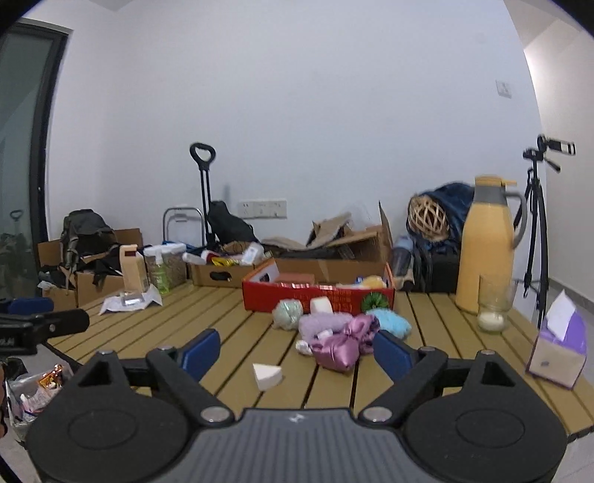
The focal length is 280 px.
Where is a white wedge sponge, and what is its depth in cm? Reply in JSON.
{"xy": [266, 375], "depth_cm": 35.1}
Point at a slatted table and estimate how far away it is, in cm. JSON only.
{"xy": [230, 334], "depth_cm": 51.2}
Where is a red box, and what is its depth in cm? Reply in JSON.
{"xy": [272, 297], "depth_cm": 59.4}
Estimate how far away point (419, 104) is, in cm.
105.3
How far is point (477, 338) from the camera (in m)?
0.433
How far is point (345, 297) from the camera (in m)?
0.556
